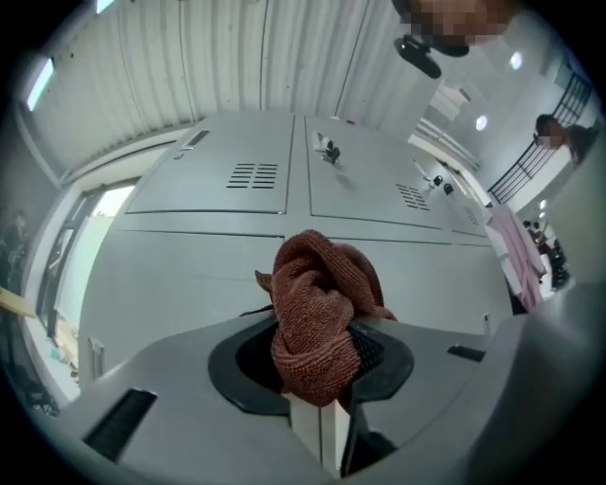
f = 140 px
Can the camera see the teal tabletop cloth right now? no
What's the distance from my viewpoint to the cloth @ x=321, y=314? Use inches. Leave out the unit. 3.1
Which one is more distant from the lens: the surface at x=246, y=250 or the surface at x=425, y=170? surface at x=425, y=170
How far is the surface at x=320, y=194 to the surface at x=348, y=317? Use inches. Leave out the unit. 6.2
